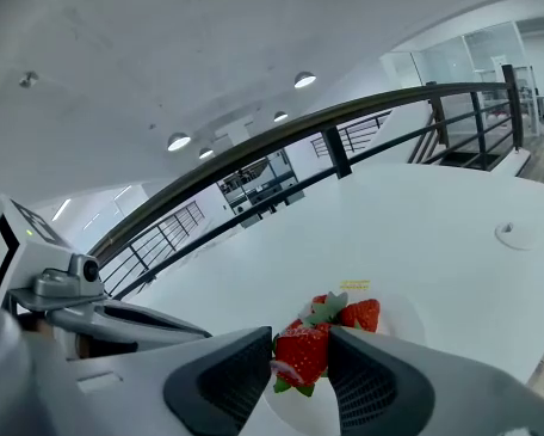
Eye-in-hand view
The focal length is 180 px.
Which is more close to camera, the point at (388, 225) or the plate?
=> plate
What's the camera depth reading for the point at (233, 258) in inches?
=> 17.2
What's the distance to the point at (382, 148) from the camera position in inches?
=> 28.6
